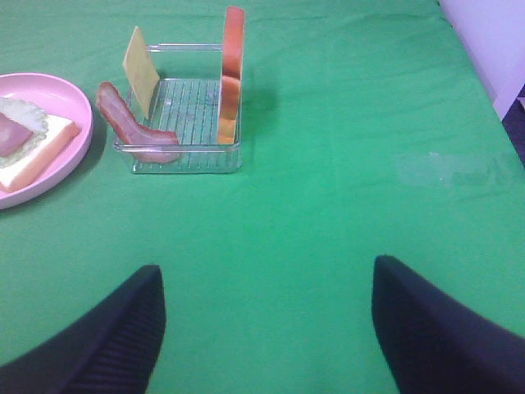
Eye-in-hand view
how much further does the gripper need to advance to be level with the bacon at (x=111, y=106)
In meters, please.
0.328 m.
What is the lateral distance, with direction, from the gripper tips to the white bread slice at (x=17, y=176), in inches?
Left: 9.8 in.
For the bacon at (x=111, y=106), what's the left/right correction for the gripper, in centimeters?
Left: 14.9 cm.
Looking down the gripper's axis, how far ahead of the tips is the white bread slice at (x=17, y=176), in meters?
0.312 m.
